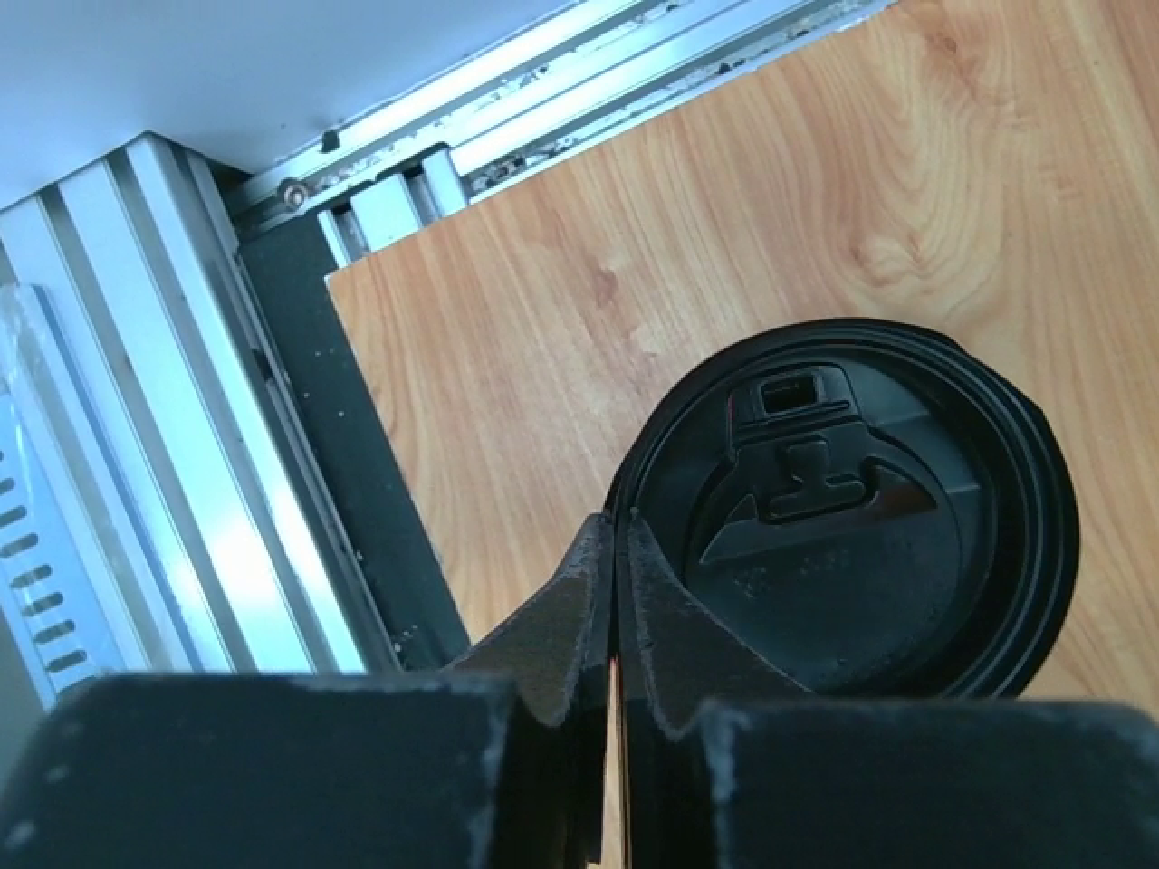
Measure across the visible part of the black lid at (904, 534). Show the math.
Real span ≈ 8.6 cm
Edges: (697, 368), (1048, 649)
Span in pixels = √((1048 − 697)² + (649 − 368)²) = 450 px
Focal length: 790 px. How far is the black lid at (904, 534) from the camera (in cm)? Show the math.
Depth = focal length × real span / span in pixels = 790 × 8.6 / 450 = 15.1 cm
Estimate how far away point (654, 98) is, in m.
0.26
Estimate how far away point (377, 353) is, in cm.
25.8
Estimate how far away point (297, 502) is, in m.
0.27
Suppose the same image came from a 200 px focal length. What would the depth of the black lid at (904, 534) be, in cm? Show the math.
Depth = focal length × real span / span in pixels = 200 × 8.6 / 450 = 3.8 cm
